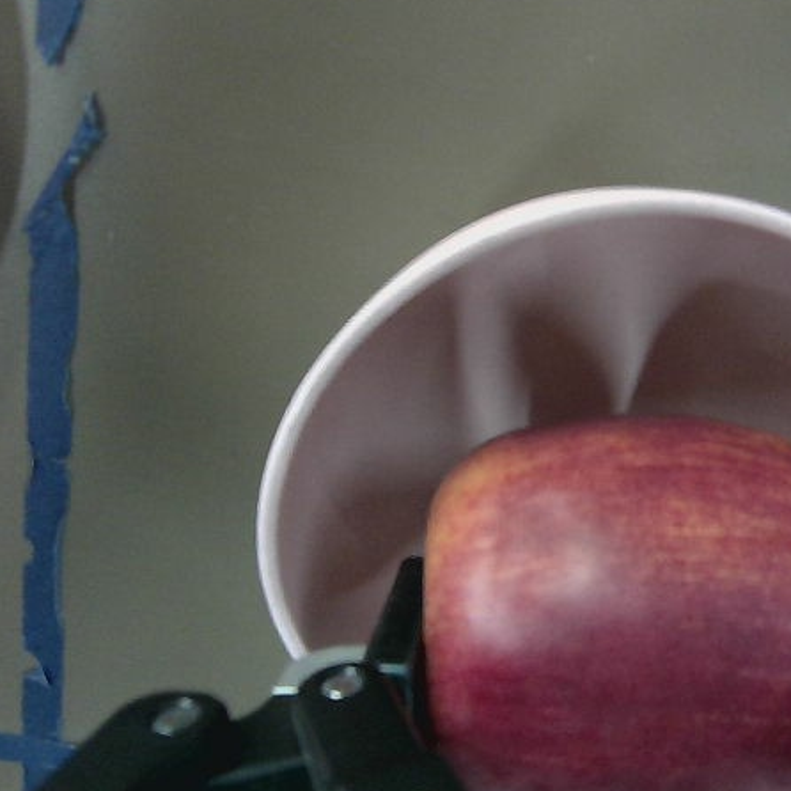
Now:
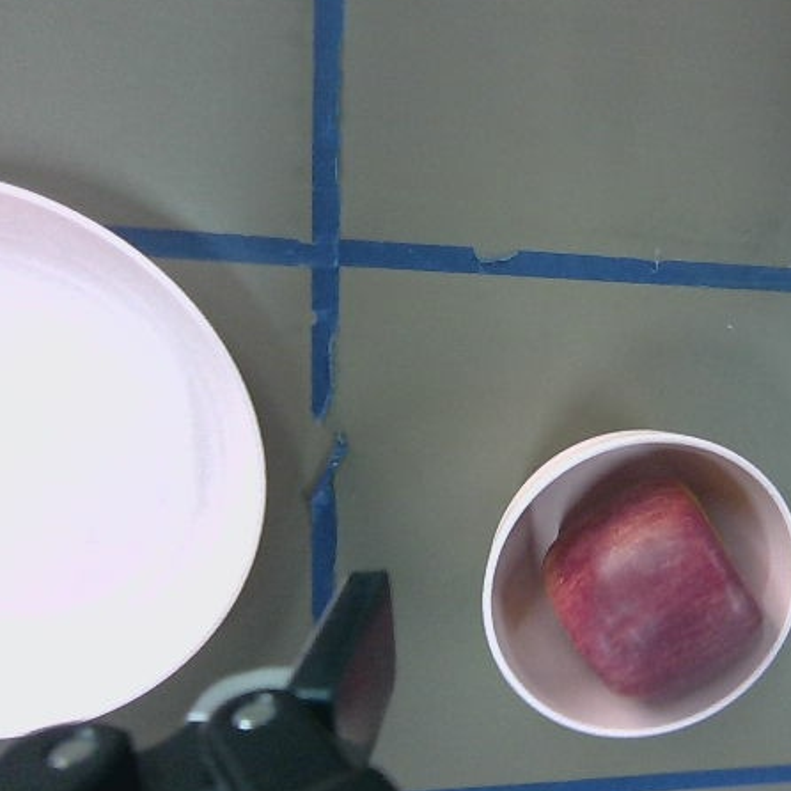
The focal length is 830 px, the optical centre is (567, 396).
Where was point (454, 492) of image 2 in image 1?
[310, 267]
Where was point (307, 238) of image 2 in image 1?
out of view
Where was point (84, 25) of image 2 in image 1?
out of view
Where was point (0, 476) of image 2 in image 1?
out of view
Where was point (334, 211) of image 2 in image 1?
out of view
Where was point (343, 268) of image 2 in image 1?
out of view
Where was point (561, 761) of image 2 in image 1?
hidden
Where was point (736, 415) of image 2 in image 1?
out of view
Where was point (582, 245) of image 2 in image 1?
out of view
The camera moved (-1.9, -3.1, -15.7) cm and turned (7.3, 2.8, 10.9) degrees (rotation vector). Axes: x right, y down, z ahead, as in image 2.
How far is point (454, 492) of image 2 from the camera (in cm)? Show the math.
Same point in image 1: (310, 267)
Lens distortion: small
With the camera's turn undone = (310, 267) rotated by (-7.3, -2.8, -10.9) degrees = (257, 427)
Disparity in x = 257 - 454 = -197 px
Pixels from centre = 257 - 567 = -310 px
Depth = (focal length · move right - pixels from centre · move ahead) / disparity = (830 · (-1.9) - (-310) · (-15.7)) / (-197) = (-1577 - 4867) / (-197) = -6444 / (-197) = 32.7 cm
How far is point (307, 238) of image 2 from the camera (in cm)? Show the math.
Same point in image 1: out of view, so can't triangulate
Depth ≈ 29.4 cm
